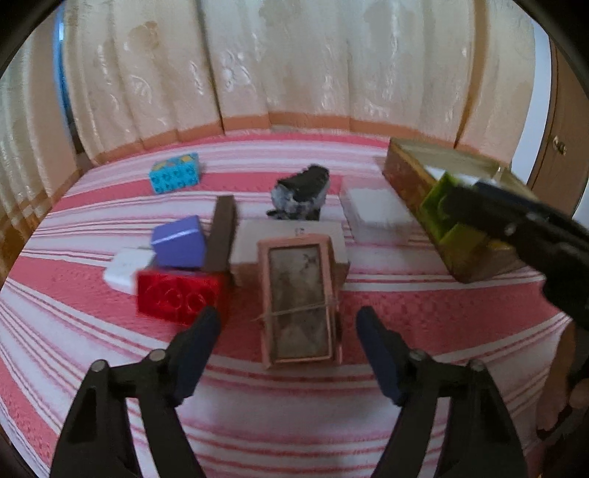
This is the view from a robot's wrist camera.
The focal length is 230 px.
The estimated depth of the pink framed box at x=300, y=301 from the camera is 122 mm.
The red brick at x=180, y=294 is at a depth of 123 mm.
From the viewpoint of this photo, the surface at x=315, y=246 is 130 mm away.
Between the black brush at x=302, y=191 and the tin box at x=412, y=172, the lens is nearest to the black brush.
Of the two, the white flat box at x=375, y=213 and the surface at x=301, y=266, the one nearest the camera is the surface at x=301, y=266.
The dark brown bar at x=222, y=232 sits 169 mm from the camera.
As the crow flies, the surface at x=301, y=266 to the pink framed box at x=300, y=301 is 20 mm.
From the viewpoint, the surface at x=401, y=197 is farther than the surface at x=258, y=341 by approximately 105 mm.
